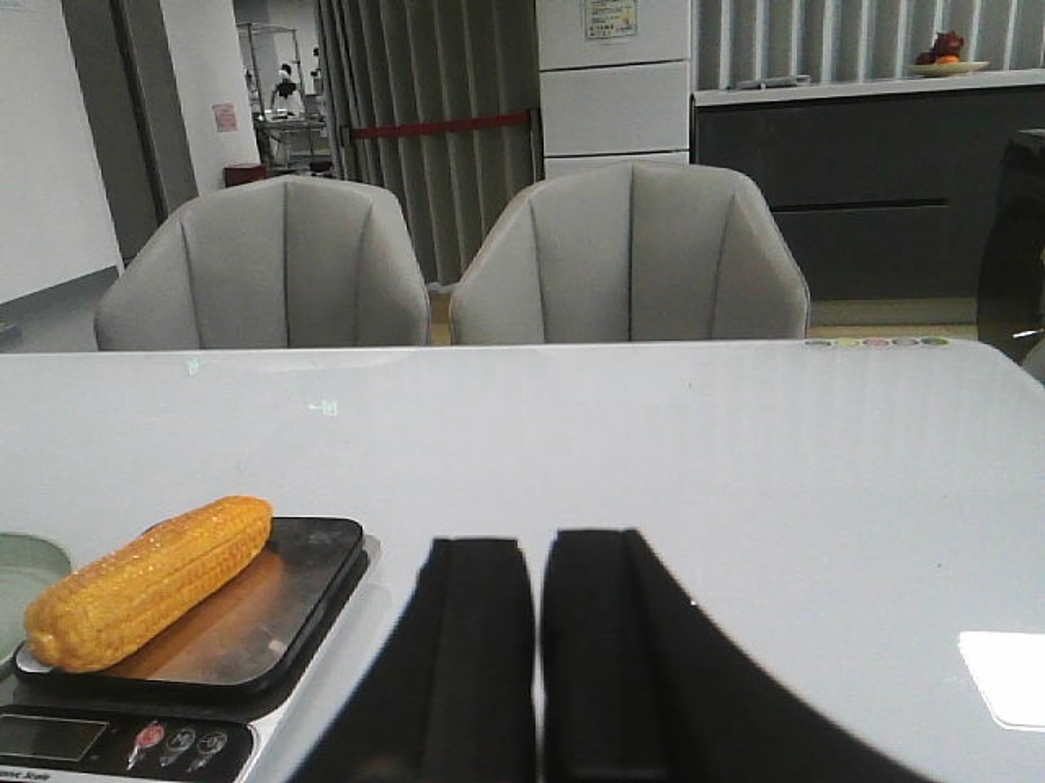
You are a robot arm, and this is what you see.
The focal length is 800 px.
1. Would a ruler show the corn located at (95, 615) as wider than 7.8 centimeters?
No.
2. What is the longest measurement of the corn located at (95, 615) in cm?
12.6 centimeters.
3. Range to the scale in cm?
35.7 centimeters.
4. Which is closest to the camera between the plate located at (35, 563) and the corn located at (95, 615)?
The corn.
